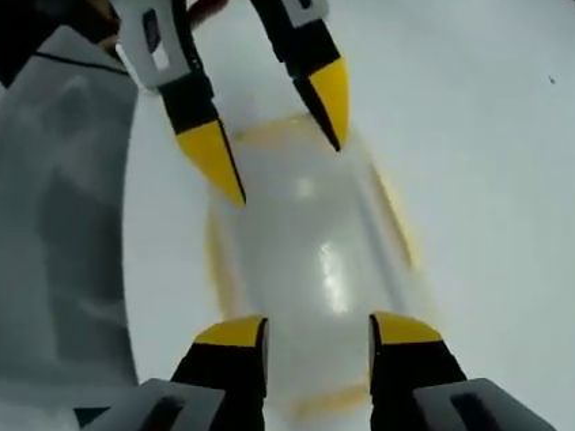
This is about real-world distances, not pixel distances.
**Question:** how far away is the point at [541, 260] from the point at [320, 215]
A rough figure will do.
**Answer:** 0.21 metres

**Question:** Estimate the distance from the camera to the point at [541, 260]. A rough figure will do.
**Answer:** 0.18 metres

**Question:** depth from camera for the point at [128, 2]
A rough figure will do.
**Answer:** 0.08 metres

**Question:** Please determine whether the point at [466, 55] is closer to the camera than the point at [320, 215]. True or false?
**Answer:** False

